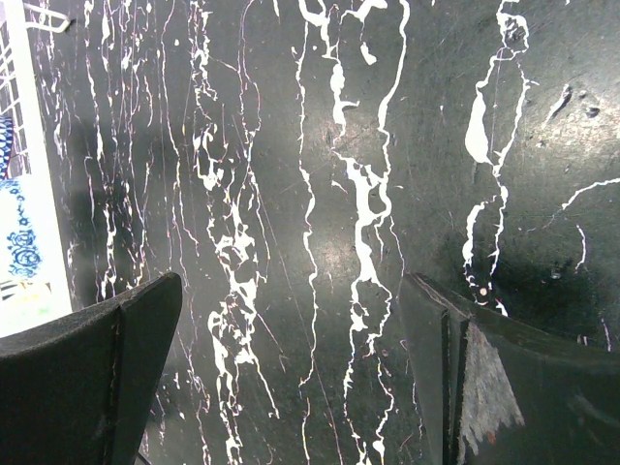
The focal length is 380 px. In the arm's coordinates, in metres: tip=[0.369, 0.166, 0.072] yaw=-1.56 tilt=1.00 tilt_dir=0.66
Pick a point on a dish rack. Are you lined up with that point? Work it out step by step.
Dish rack: at (20, 16)
Where the gripper would land, going straight down: (369, 257)
Gap right in the picture ≈ -0.346 m
Gap up in the picture ≈ 0.186 m
Picture right, in the arm's axes = (cos(yaw), sin(yaw)) = (cos(-1.56), sin(-1.56)) = (0.011, -1.000)
Picture up, in the arm's axes = (-sin(yaw), cos(yaw)) = (1.000, 0.011)
Move = gap right × picture right + gap up × picture up = -0.346 × (0.011, -1.000) + 0.186 × (1.000, 0.011) = (0.182, 0.348) m
Goal = tip + move = (0.369, 0.166) + (0.182, 0.348) = (0.551, 0.514) m
Length of the move = √(0.182² + 0.348²) = 0.393 m
Lined up (within 0.02 m)? 0.393 ≥ 0.02, so no
